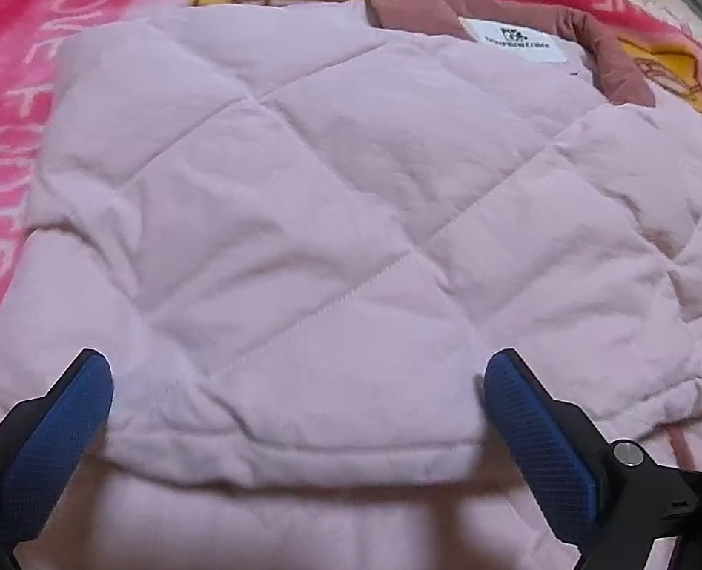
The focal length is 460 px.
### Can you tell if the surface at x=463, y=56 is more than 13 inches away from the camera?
no

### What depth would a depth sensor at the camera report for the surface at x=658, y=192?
around 6.0 inches

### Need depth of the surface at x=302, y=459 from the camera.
around 4.2 inches

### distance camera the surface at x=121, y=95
around 5.4 inches

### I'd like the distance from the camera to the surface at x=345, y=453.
around 4.2 inches

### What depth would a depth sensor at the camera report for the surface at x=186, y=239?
around 4.7 inches

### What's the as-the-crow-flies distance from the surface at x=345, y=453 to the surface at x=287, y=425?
around 0.6 inches

